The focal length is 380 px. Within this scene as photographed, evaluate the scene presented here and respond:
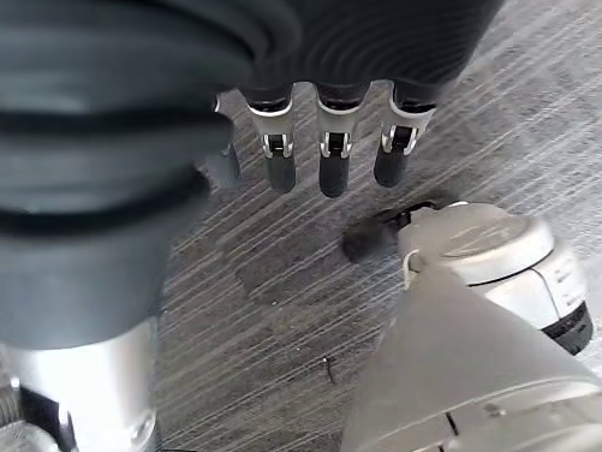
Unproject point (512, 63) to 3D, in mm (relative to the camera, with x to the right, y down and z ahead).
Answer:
(286, -220, 518)

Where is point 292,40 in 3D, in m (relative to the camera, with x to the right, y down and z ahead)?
(-0.002, -0.037, 0.076)

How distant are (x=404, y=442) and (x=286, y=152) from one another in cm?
12.8

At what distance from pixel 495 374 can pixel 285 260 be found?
0.487 metres

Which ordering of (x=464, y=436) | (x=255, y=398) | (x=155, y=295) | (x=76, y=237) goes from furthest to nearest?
(x=255, y=398) > (x=464, y=436) > (x=155, y=295) > (x=76, y=237)

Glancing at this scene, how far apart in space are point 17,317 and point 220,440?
78.3 cm

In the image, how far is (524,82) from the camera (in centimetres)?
51.9

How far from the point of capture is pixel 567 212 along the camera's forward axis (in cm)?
53.4

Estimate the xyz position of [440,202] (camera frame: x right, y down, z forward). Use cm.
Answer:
(20.9, -3.5, 56.8)

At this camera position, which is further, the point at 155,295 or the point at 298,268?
the point at 298,268

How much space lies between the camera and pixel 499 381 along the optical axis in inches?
5.99

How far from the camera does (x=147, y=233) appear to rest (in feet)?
0.206

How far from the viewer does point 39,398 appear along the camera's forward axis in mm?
88

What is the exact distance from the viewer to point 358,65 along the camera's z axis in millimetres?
87

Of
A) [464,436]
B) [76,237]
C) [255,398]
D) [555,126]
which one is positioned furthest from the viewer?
[255,398]

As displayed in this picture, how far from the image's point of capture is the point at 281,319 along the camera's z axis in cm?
65.2

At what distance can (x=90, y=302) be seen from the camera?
0.066m

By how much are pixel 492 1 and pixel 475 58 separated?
1.732 ft

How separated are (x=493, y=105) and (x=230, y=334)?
55.8 centimetres

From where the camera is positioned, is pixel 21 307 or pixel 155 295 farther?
pixel 155 295

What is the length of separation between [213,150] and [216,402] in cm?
74.4

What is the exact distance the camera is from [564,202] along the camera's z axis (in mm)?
532

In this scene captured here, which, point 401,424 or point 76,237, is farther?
point 401,424
